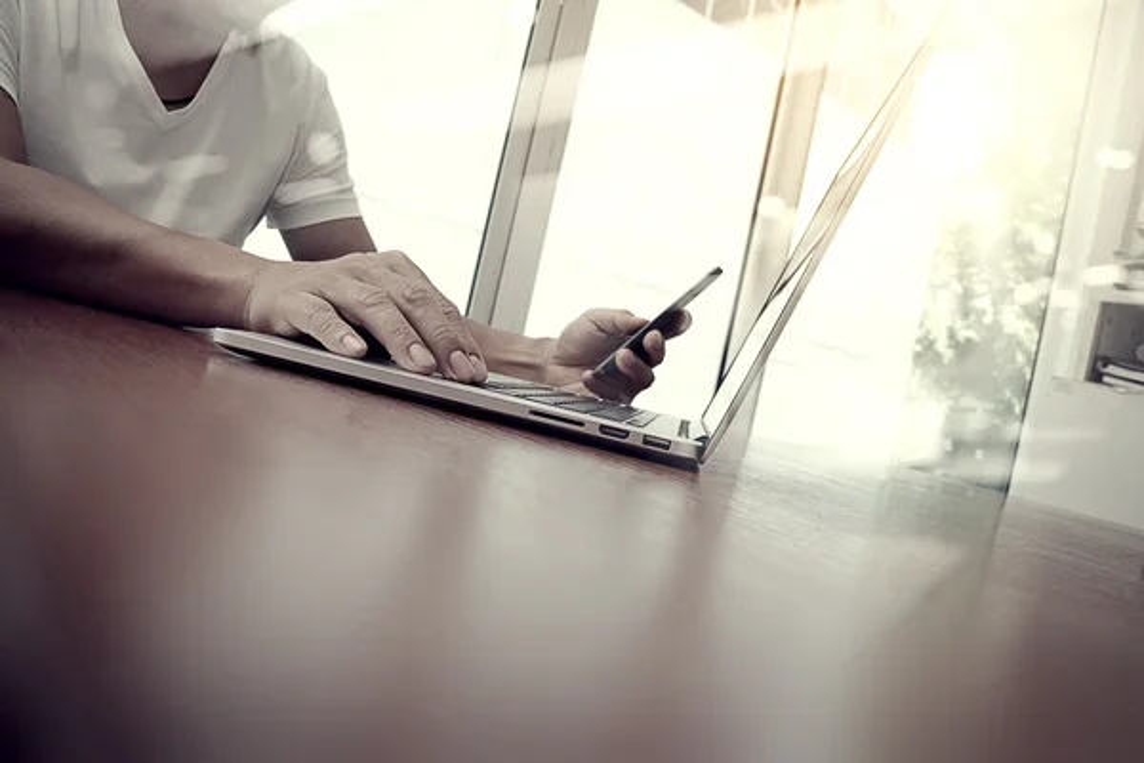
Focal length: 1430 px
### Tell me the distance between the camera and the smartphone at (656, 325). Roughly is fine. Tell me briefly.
86 cm from the camera.

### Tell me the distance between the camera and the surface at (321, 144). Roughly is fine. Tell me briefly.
125 cm from the camera.

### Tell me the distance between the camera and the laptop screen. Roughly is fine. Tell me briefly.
65 cm from the camera.

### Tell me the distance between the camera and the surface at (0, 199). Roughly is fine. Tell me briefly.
75 cm from the camera.

